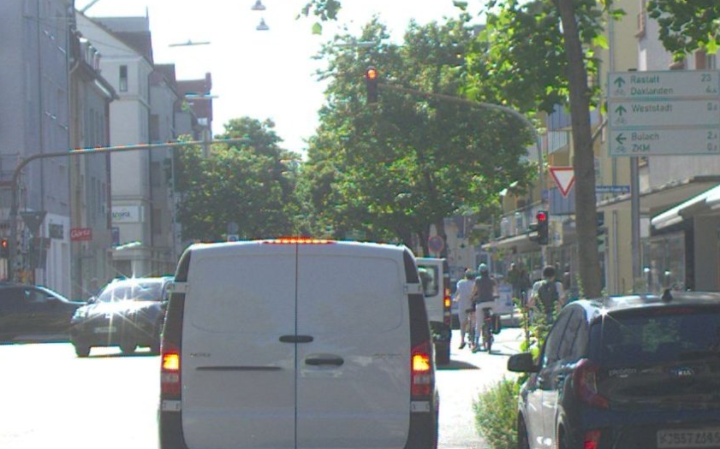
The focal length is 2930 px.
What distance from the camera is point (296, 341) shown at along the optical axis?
61.6ft

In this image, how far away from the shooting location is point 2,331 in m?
76.6

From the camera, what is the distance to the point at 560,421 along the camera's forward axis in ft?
72.7

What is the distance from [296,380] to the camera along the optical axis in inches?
737

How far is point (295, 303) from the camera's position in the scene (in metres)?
18.8

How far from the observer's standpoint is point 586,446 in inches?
795

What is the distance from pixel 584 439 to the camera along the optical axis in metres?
20.5
